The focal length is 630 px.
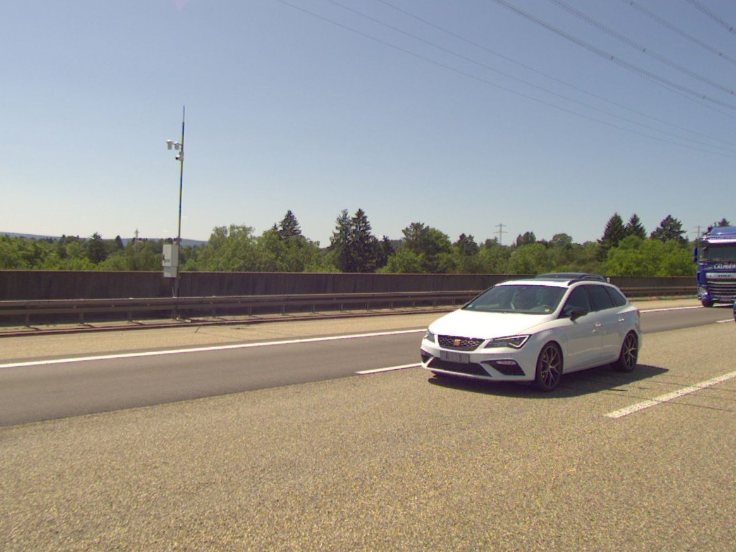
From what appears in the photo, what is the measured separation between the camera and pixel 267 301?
19.0 metres

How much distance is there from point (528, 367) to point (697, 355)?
234 inches

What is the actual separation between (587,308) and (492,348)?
1642 mm

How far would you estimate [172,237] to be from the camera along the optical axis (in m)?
17.6

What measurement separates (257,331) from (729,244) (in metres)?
27.8

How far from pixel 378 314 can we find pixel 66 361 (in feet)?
43.4

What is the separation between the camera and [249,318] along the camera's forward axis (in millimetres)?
18064

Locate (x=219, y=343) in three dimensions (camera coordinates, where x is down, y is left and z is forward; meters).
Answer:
(1.34, 3.06, 12.59)

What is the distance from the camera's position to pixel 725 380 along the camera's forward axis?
965 cm

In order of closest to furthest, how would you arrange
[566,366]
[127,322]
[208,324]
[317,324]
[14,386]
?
[14,386] → [566,366] → [127,322] → [208,324] → [317,324]

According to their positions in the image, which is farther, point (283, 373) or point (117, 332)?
point (117, 332)

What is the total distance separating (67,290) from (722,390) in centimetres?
1415

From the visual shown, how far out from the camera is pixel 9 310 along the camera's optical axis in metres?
13.4

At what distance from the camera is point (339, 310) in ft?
71.8

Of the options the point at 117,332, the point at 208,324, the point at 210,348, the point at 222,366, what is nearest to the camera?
the point at 222,366

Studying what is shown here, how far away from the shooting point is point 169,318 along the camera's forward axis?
16862 millimetres

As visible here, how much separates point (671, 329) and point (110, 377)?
49.6ft

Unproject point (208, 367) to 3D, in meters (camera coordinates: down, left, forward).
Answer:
(1.36, 2.45, 9.43)

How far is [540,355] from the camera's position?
8239mm

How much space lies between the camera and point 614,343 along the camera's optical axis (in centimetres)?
978

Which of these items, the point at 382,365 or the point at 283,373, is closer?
the point at 283,373

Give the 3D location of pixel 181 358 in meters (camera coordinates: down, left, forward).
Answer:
(1.35, 3.17, 10.32)

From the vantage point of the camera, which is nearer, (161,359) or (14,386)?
(14,386)
